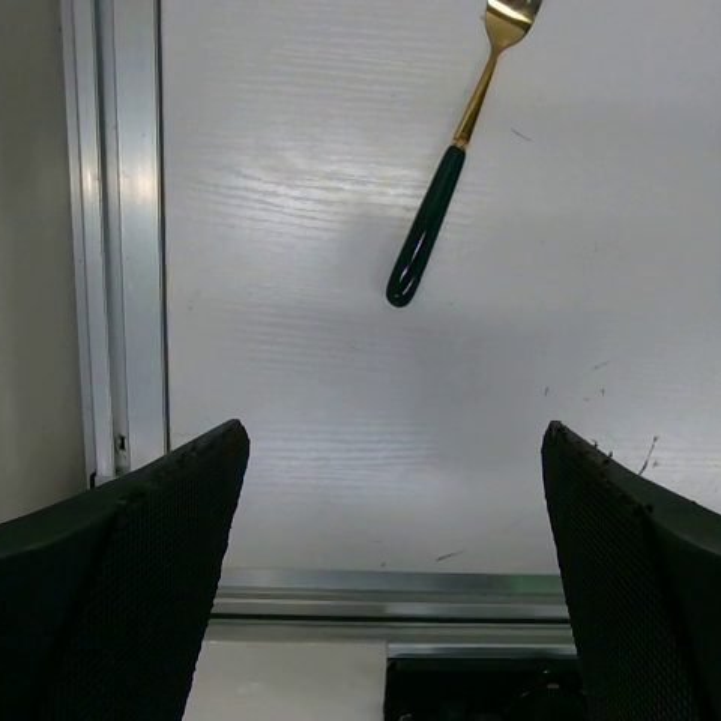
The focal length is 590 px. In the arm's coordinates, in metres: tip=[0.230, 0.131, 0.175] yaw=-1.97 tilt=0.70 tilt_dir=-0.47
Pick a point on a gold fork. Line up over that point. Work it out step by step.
Gold fork: pixel (512, 29)
Going straight down, the gripper lands at: (385, 340)
Gap right in the image ≈ 0.061 m
Gap up in the image ≈ 0.153 m
Image right, in the arm's axes = (cos(yaw), sin(yaw)) = (cos(-1.97), sin(-1.97)) = (-0.389, -0.921)
Image up, in the arm's axes = (-sin(yaw), cos(yaw)) = (0.921, -0.389)
Move = gap right * image right + gap up * image up = 0.061 * (-0.389, -0.921) + 0.153 * (0.921, -0.389) = (0.117, -0.116) m
New position = tip + move = (0.230, 0.131) + (0.117, -0.116) = (0.347, 0.015) m
Length of the move = sqrt(0.117^2 + (-0.116)^2) = 0.165 m
Lined up before the move (within 0.02 m)? 0.165 >= 0.02, so no
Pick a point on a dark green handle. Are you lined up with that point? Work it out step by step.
Dark green handle: pixel (416, 251)
Going straight down, the gripper lands at: (385, 340)
Gap right in the image ≈ 0.015 m
Gap up in the image ≈ 0.047 m
Image right, in the arm's axes = (cos(yaw), sin(yaw)) = (cos(-1.97), sin(-1.97)) = (-0.389, -0.921)
Image up, in the arm's axes = (-sin(yaw), cos(yaw)) = (0.921, -0.389)
Move = gap right * image right + gap up * image up = 0.015 * (-0.389, -0.921) + 0.047 * (0.921, -0.389) = (0.037, -0.032) m
New position = tip + move = (0.230, 0.131) + (0.037, -0.032) = (0.267, 0.099) m
Length of the move = sqrt(0.037^2 + (-0.032)^2) = 0.049 m
Lined up (within 0.02 m)? 0.049 >= 0.02, so no
